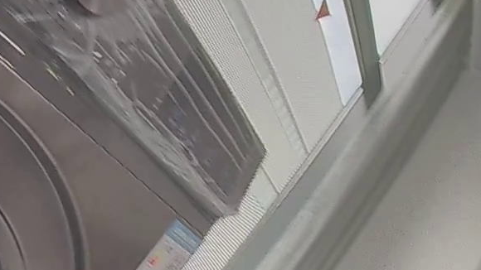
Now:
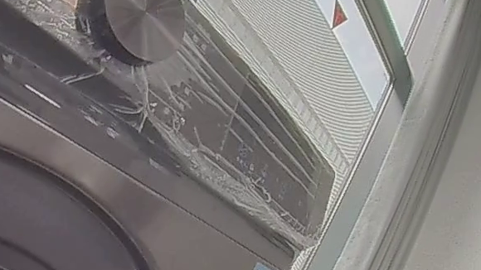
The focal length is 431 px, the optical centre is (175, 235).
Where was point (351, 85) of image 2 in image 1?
[324, 80]
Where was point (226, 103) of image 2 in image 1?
[170, 67]
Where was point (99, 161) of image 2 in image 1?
[41, 97]
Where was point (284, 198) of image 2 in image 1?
[209, 164]
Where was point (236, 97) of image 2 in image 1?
[181, 63]
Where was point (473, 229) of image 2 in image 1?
[411, 240]
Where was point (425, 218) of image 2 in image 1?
[368, 221]
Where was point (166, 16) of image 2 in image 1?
out of view
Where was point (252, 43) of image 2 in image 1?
[232, 19]
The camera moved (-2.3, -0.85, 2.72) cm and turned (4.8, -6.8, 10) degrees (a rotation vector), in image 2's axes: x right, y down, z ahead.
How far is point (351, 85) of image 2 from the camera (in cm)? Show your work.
In image 1: (324, 80)
Lens distortion: too large to triangulate
Depth ≈ 180.3 cm
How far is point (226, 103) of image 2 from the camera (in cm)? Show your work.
In image 1: (170, 67)
Lens distortion: too large to triangulate
Depth ≈ 30.0 cm
